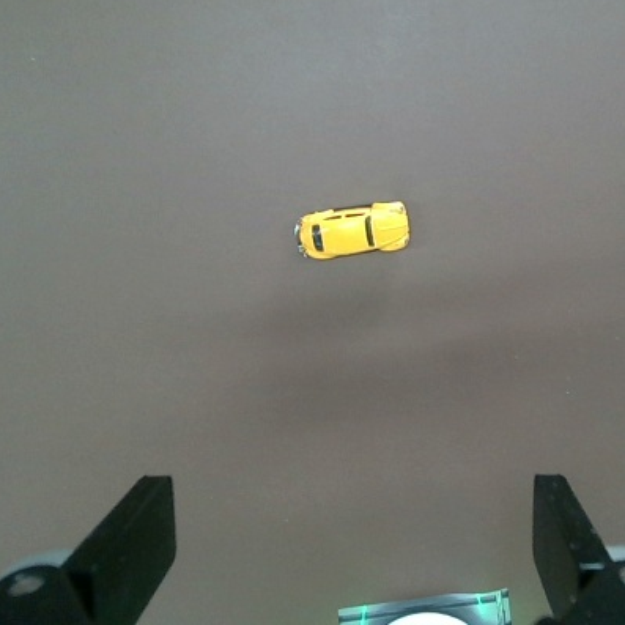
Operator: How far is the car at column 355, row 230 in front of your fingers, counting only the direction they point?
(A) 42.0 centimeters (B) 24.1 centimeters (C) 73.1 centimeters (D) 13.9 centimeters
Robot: (A) 42.0 centimeters
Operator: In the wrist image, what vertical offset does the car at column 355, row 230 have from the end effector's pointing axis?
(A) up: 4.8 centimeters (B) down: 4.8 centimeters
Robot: (A) up: 4.8 centimeters
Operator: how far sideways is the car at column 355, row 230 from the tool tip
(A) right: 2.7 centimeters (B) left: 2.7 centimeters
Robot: (B) left: 2.7 centimeters
